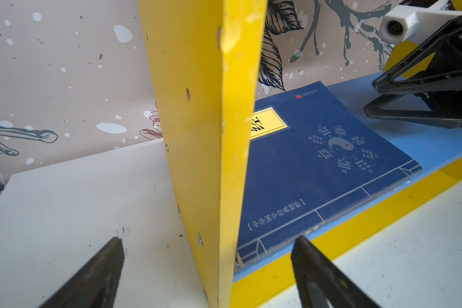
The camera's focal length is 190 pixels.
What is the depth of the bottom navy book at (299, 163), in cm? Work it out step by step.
Real size: about 13.4 cm
Opposite edges: (264, 98), (330, 221)
Size in pixels = sqrt((330 - 264)^2 + (221 - 98)^2) = 140 px
Distance = focal length * real size / size in pixels = 190 * 13.4 / 140 = 18.2 cm
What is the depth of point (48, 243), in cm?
31.3
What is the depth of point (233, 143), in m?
0.069
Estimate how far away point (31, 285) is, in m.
0.270
